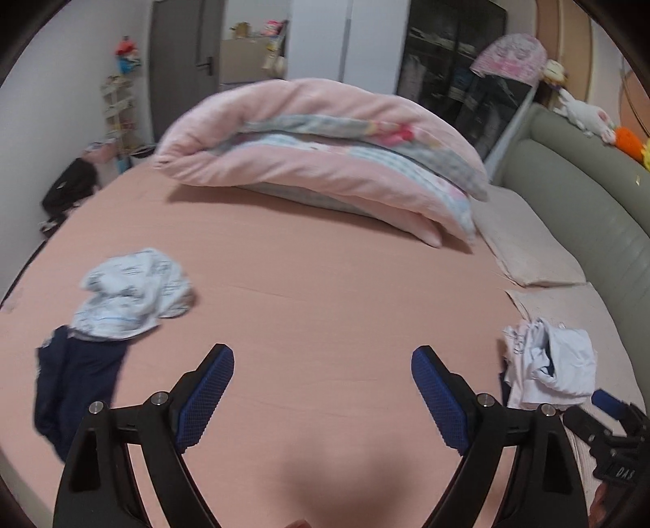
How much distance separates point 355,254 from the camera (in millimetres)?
594

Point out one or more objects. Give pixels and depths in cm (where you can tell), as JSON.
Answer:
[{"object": "folded pink quilt", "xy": [325, 150], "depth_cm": 56.5}, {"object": "grey headboard", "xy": [589, 211]}, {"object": "crumpled white printed garment", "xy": [130, 297], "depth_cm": 36.9}, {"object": "navy garment", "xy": [69, 386]}, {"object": "folded light-blue shirt", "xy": [549, 372]}, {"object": "bare pink bed", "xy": [325, 293], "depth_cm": 50.3}]

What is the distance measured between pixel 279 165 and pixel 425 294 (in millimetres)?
457

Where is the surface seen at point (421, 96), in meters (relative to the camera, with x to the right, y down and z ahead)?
(0.717, -1.297, 1.346)

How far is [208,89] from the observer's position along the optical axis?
163.3cm

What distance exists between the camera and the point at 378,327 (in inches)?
18.08

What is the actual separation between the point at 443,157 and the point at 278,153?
0.417m

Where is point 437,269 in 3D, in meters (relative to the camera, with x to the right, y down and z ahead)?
(0.297, -0.019, 0.595)

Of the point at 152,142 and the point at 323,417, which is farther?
the point at 152,142

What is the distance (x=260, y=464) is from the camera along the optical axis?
10.69 inches

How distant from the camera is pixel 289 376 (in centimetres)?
37.6

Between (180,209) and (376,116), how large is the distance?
612 millimetres

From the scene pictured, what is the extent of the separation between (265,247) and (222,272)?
11.9 centimetres

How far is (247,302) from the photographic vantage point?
1.531 feet

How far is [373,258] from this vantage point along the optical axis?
0.595 metres

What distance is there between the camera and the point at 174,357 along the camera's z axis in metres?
0.364

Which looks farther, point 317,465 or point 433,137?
point 433,137

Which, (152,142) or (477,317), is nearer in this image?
(477,317)
